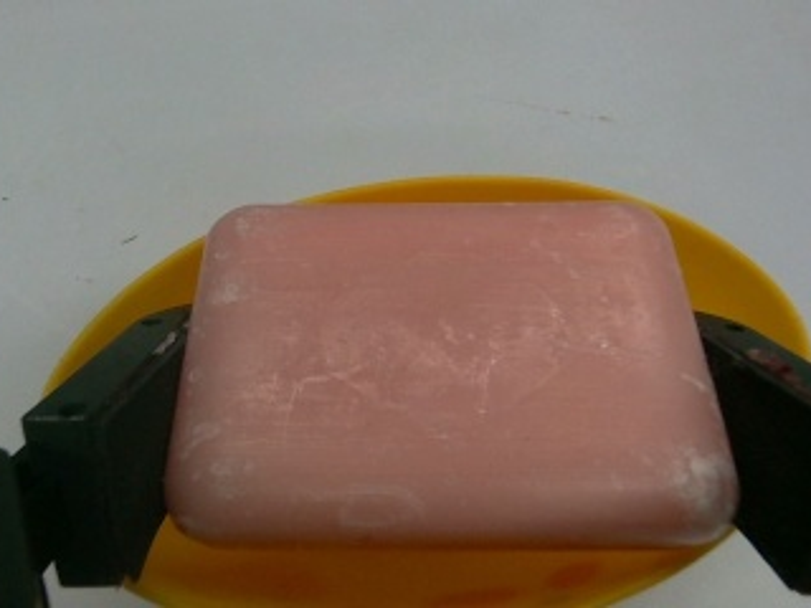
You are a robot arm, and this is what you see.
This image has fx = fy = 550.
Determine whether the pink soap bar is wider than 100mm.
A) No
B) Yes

A

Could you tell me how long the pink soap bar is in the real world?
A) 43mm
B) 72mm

B

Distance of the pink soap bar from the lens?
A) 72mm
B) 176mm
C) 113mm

A

